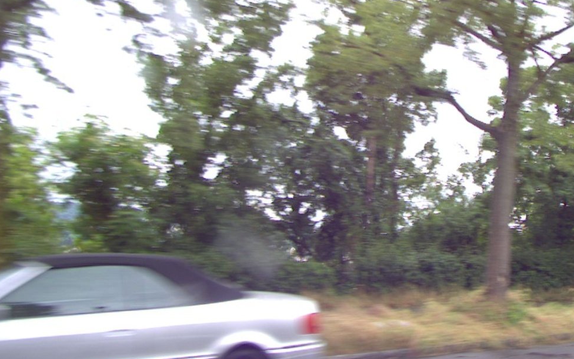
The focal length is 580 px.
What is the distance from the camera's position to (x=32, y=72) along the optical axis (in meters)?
8.59

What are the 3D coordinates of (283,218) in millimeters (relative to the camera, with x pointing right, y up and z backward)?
(-92, -1130, -17619)

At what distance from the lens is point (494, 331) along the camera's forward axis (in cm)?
844

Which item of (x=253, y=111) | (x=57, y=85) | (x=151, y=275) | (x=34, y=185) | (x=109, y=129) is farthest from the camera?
(x=34, y=185)

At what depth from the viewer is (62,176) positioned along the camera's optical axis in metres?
12.3

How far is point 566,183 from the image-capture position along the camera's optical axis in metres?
14.6

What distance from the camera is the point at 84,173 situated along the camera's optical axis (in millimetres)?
12344

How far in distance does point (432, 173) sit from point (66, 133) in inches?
647

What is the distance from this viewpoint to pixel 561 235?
17.5m

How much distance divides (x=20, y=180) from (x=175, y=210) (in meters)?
5.26

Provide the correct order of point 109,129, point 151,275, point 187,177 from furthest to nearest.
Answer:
point 109,129, point 187,177, point 151,275

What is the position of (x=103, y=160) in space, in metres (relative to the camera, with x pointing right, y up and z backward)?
(-3.70, 0.35, -12.35)

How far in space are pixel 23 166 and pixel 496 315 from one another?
443 inches

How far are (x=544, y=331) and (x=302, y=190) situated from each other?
9831mm

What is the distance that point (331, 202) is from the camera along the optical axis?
19.4 meters

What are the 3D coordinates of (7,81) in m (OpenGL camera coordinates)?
(-3.80, 1.26, -8.58)

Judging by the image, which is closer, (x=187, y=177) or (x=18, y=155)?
(x=187, y=177)

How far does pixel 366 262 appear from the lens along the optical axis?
12.9 metres

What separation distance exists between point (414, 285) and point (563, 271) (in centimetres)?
506

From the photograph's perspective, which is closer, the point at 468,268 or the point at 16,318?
the point at 16,318

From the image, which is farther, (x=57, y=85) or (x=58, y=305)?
(x=57, y=85)

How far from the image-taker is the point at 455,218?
15.1 m

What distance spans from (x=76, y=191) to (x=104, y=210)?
0.75m
